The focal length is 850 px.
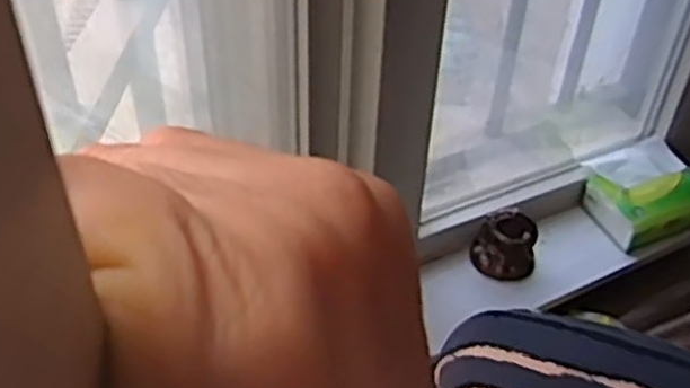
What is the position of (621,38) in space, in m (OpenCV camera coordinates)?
(0.387, -0.217, 1.196)

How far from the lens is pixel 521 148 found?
3.918ft

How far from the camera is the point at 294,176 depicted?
0.12 metres

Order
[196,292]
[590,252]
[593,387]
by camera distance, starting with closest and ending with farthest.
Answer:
1. [196,292]
2. [593,387]
3. [590,252]

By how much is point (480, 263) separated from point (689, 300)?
29.6 centimetres

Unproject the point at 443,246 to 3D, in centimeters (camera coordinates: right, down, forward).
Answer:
(12.2, 6.5, 105.6)

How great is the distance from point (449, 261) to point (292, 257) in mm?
980

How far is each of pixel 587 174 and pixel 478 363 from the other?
0.47 metres

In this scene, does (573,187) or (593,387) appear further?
(573,187)

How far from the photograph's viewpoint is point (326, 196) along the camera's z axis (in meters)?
0.11

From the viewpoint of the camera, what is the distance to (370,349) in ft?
0.35

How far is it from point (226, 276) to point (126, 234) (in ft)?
0.04

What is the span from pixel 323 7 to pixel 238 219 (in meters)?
0.60

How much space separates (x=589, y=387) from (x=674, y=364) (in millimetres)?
72

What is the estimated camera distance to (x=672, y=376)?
668 mm

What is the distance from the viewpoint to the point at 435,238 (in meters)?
1.05

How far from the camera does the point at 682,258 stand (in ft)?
3.82

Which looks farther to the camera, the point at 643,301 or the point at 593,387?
the point at 643,301

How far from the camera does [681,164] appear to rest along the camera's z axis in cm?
109.2

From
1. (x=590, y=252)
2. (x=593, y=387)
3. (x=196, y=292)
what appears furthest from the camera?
(x=590, y=252)

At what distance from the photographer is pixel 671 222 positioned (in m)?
1.07

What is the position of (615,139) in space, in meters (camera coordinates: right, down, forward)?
(0.370, -0.075, 1.174)
